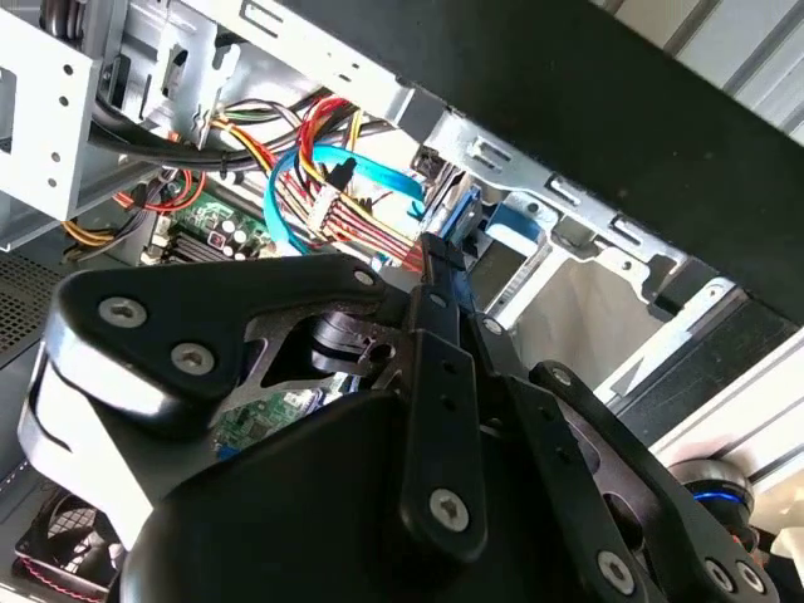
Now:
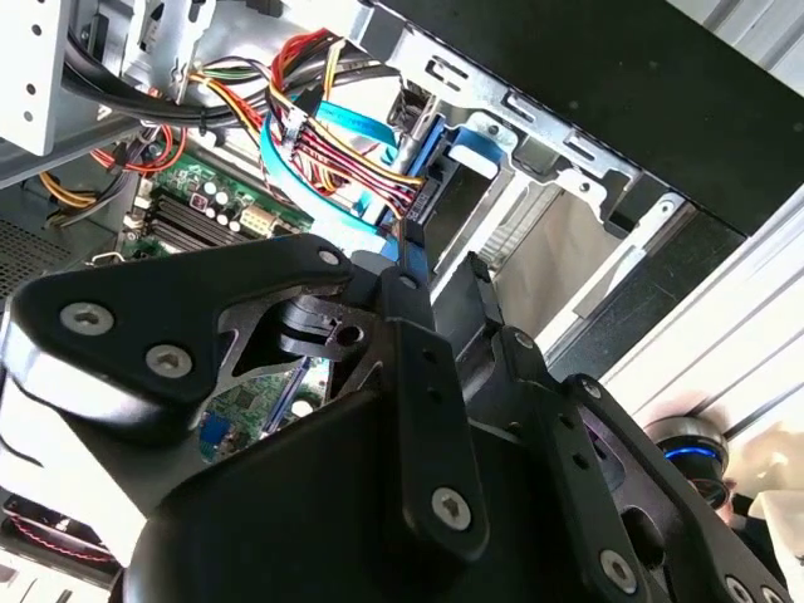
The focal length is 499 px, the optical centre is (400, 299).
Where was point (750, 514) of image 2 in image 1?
[774, 551]
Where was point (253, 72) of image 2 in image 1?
[273, 113]
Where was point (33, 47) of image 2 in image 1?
[59, 117]
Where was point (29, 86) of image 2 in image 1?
[54, 154]
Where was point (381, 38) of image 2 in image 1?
[419, 119]
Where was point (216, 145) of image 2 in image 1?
[235, 182]
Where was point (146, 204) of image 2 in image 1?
[163, 242]
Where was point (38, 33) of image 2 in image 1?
[65, 104]
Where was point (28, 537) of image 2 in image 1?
[39, 580]
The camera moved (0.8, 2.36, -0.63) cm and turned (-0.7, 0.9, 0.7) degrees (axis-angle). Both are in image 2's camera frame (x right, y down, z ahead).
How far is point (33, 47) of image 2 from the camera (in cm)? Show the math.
Same point in image 1: (59, 117)
Lens distortion: small
With the camera's turn undone = (59, 117) rotated by (0.7, -0.9, -0.7) degrees = (44, 112)
Shift in y = 112 - 47 = 65 px
Pixels from centre = 112 - 299 = -187 px
Depth = (focal length * move down - pixels from centre * move ahead) / shift = (499 * 2.36 - (-187) * (-0.63)) / 65 = (1177.64 - 117.81) / 65 = 1059.83 / 65 = 16.3 cm
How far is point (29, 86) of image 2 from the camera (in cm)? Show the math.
Same point in image 1: (54, 154)
Lens distortion: small
With the camera's turn undone = (54, 154) rotated by (0.7, -0.9, -0.7) degrees = (39, 150)
Shift in y = 150 - 86 = 64 px
Pixels from centre = 150 - 299 = -149 px
Depth = (focal length * move down - pixels from centre * move ahead) / shift = (499 * 2.36 - (-149) * (-0.63)) / 64 = (1177.64 - 93.87) / 64 = 1083.77 / 64 = 16.9 cm
